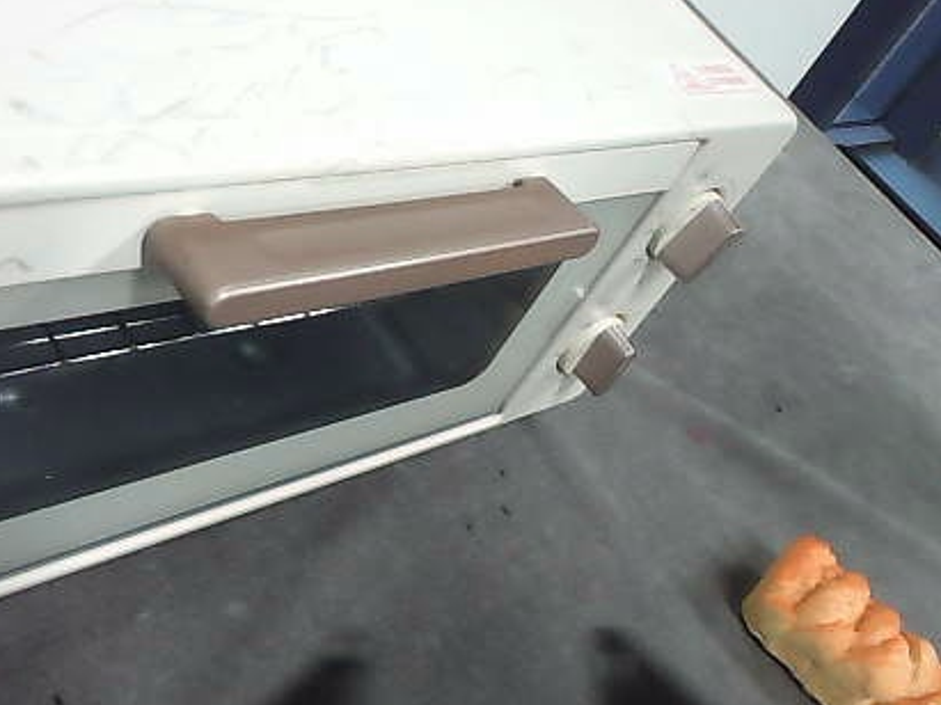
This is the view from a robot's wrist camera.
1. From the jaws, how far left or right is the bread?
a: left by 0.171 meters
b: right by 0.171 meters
b: right by 0.171 meters
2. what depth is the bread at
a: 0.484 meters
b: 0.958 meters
a: 0.484 meters
